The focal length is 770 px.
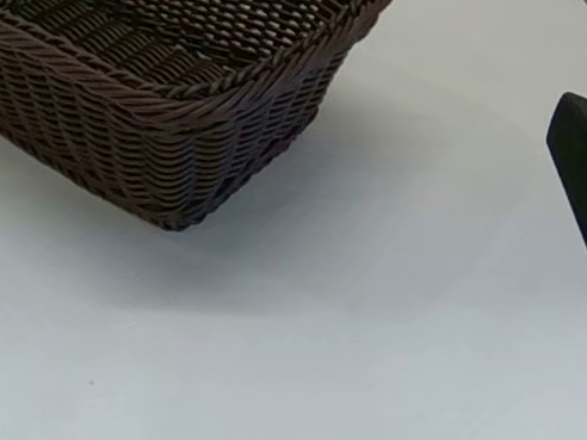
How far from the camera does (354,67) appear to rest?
0.521 m

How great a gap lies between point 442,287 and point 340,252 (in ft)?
0.165

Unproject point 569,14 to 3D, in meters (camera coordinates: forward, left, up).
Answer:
(0.598, -0.203, 0.155)

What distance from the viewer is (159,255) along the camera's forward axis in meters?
0.378

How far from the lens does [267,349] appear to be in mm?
345

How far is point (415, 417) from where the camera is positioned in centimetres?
32.8

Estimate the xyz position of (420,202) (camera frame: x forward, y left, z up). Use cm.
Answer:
(42.7, -6.6, 1.1)

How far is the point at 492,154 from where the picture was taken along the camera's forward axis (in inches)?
18.23

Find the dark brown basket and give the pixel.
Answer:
(121, 30)

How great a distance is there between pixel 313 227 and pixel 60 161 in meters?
0.140

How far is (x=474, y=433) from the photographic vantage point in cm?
32.7

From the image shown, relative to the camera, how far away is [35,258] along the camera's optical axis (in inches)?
14.49

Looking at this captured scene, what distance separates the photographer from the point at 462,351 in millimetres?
356

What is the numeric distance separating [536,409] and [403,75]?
0.251 metres

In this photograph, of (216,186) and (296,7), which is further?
(296,7)

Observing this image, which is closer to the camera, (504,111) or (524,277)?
(524,277)

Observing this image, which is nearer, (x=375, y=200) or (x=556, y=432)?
(x=556, y=432)

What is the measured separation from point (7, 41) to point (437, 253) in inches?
9.17
